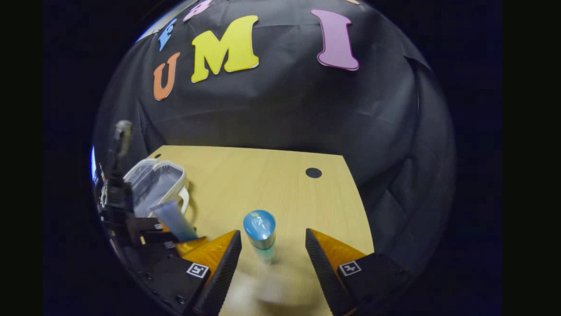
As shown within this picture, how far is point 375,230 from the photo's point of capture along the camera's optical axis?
2.527 ft

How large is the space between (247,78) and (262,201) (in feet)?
1.564

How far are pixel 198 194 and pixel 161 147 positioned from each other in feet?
1.921

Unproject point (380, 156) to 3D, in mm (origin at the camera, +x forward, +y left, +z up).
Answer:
(608, -452, 24)

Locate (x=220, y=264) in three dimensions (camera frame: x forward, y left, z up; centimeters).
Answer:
(7.4, 3.9, -7.8)

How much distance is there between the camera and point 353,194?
40.9 cm

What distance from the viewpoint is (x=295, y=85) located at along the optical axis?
49.0 centimetres

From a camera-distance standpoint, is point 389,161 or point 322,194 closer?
point 322,194

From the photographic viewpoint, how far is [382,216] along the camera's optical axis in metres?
0.737

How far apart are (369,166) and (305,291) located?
0.641 m

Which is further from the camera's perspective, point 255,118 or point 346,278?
point 255,118

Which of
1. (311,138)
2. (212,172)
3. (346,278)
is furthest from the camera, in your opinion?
(311,138)

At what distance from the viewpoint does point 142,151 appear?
2.087ft

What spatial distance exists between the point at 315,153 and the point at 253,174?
272 millimetres

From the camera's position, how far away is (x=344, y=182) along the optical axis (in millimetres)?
461

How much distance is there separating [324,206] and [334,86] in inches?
17.22

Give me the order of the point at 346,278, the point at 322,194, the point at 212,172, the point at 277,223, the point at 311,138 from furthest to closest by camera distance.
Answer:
the point at 311,138
the point at 212,172
the point at 322,194
the point at 277,223
the point at 346,278

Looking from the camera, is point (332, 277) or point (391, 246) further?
point (391, 246)

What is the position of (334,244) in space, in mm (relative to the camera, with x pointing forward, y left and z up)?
(101, -45, -75)

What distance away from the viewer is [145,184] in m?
0.347

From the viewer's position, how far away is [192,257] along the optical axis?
2.96 inches

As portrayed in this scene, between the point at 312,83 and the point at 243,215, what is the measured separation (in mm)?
505

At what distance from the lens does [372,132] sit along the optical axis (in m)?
0.553
